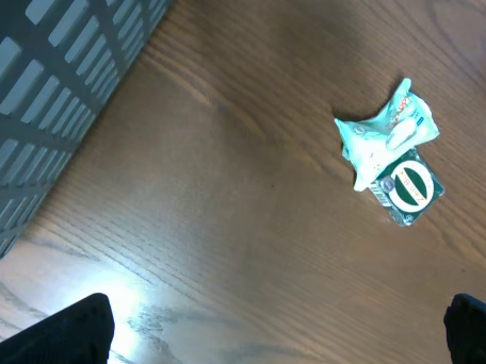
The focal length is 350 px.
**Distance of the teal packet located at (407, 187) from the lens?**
About 38 centimetres.

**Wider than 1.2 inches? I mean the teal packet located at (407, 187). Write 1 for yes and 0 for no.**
1

